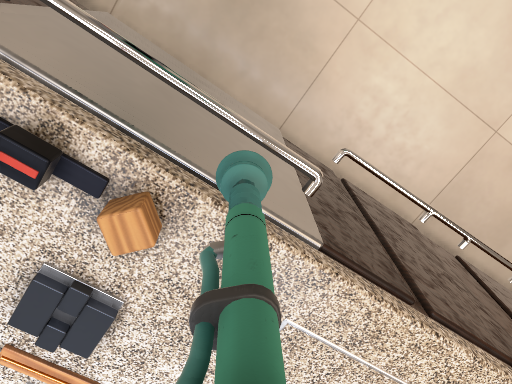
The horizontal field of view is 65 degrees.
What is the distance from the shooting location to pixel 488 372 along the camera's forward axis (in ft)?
2.138

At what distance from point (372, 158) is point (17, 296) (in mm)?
1205

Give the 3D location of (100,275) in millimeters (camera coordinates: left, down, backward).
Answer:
(214, 115, -550)

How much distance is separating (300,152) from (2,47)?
3.012 ft

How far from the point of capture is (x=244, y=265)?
13.2cm

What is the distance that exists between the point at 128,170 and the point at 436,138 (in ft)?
4.106

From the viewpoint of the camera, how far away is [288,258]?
55.2 centimetres

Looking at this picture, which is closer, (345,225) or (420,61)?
(345,225)

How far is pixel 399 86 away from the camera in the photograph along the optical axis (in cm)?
135.8

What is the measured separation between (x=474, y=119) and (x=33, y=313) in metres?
1.448

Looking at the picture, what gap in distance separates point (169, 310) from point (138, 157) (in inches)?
9.12

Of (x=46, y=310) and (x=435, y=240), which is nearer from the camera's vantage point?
(x=46, y=310)

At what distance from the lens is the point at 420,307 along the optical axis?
0.775m

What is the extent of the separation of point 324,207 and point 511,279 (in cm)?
46.9

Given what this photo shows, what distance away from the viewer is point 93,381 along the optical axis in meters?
0.621

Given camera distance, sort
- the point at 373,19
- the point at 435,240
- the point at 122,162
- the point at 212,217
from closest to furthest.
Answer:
the point at 122,162, the point at 212,217, the point at 373,19, the point at 435,240

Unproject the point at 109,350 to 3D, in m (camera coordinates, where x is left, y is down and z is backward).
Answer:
(0.221, 0.239, -0.602)

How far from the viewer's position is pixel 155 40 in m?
1.271

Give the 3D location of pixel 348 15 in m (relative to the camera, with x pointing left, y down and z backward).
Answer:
(-0.293, -0.559, -1.265)

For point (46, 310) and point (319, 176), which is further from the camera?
point (319, 176)

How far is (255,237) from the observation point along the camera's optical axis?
0.151m

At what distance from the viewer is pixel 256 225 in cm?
16.0

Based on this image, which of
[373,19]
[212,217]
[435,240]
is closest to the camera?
[212,217]
